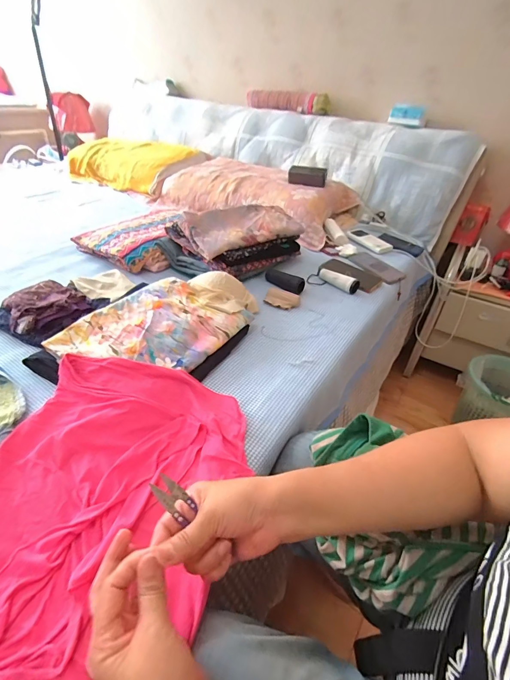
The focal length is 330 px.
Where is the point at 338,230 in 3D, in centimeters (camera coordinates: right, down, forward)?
(27.3, -35.7, 108.8)

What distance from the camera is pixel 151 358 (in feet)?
1.791

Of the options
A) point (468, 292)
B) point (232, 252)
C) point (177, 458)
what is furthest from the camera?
point (468, 292)

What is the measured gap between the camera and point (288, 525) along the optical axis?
0.300 m

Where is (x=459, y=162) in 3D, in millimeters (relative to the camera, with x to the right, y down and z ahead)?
(673, -586, 1096)

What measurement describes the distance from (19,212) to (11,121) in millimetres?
1493

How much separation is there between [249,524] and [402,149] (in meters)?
1.295

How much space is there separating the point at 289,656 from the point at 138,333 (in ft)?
1.522

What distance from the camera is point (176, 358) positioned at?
0.563m

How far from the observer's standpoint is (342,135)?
125.1 centimetres

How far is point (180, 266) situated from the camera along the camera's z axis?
84.3 cm

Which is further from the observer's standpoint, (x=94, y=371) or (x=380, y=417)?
(x=380, y=417)

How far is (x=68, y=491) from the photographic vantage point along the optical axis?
394 millimetres

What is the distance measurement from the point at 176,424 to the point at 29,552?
8.12 inches

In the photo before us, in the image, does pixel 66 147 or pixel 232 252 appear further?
pixel 66 147

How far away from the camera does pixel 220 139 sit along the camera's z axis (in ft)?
4.740

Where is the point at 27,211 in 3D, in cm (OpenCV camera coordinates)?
(-77.6, -43.8, 113.5)

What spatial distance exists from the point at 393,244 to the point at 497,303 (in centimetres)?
38.7

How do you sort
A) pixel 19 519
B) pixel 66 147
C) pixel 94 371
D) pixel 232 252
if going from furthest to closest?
1. pixel 66 147
2. pixel 232 252
3. pixel 94 371
4. pixel 19 519

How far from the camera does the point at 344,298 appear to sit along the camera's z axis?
0.837 metres

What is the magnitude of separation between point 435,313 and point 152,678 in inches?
47.74

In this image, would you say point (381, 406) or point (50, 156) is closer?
point (381, 406)

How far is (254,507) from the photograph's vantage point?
0.957 feet
